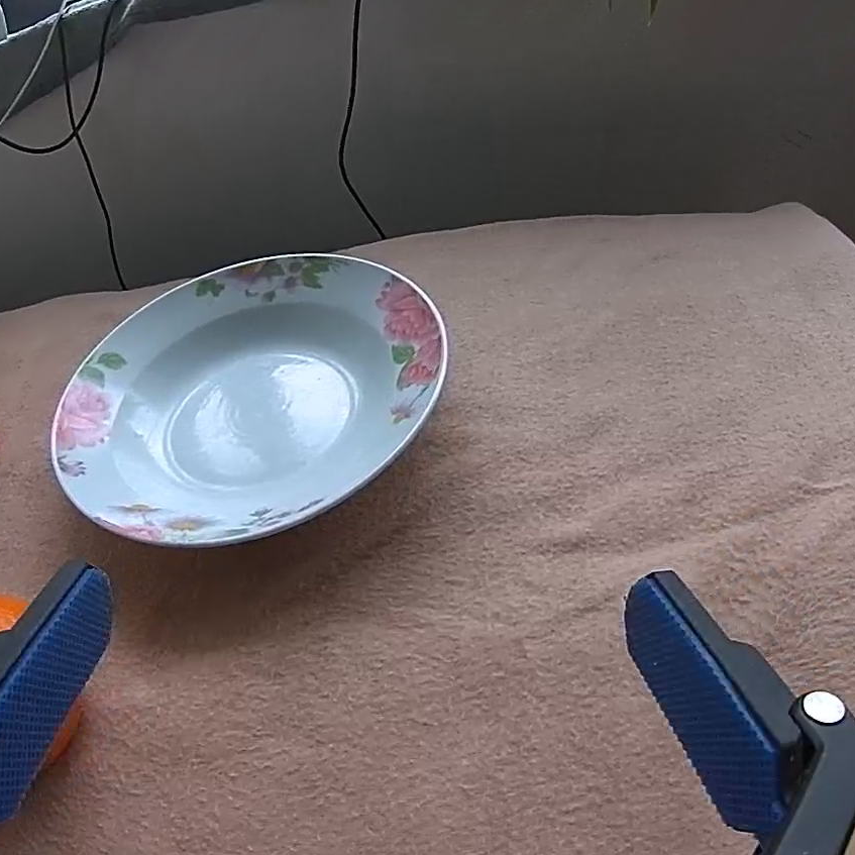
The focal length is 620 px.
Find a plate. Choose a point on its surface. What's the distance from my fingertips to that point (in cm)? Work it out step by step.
Where the fingertips would meet: at (370, 567), depth ≈ 12.9 cm
Plate: at (99, 385), depth ≈ 28.3 cm
Forward = object depth - fingertip depth = 28.3 - 12.9 = 15.4 cm
Right of the fingertips ≈ -13.0 cm
Down from the fingertips ≈ -4.2 cm
Total distance = sqrt(forward^2 + right^2 + down^2) = sqrt(15.4^2 + (-13.0)^2 + (-4.2)^2) = 20.6 cm
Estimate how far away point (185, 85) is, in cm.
43.4
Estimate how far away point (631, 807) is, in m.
0.134
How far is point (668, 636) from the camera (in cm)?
8.7
